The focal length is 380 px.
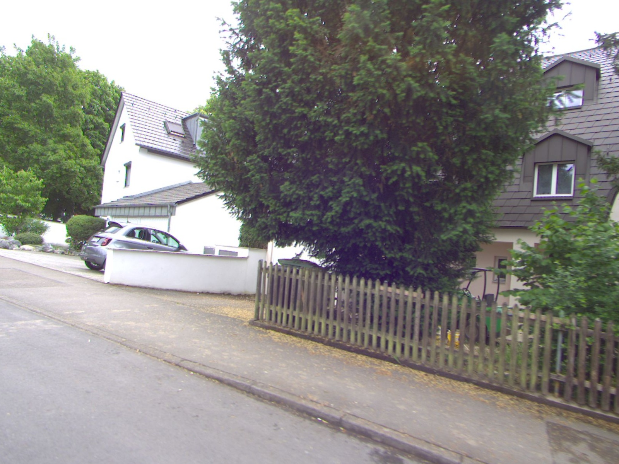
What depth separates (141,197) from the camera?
1986cm

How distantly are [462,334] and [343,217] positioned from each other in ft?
17.1

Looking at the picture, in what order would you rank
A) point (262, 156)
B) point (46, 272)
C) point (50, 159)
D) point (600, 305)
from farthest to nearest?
point (50, 159) → point (46, 272) → point (262, 156) → point (600, 305)

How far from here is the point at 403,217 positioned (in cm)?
609

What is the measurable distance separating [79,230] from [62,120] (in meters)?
14.3

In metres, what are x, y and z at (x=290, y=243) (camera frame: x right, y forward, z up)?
(-0.32, 6.58, -0.19)

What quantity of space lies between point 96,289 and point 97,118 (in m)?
37.9

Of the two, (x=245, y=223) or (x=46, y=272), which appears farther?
(x=46, y=272)

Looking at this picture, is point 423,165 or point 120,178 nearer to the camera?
point 423,165

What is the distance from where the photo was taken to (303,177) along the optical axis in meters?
5.86

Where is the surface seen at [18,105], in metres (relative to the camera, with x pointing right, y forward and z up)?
(-19.54, 26.61, 8.20)

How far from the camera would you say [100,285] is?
858cm

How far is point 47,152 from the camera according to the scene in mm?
26605

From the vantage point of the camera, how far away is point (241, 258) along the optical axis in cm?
1246

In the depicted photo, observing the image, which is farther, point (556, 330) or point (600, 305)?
point (600, 305)

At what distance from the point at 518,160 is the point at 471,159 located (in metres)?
0.55

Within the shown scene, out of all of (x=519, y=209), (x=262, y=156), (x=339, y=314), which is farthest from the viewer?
(x=519, y=209)

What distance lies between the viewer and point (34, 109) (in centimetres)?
2658

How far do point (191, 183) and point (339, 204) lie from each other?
1765cm

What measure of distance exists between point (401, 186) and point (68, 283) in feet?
23.9

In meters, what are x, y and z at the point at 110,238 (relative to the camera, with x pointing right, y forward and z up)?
(-5.46, 10.69, -0.18)

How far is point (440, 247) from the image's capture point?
580 centimetres

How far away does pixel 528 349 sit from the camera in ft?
32.0
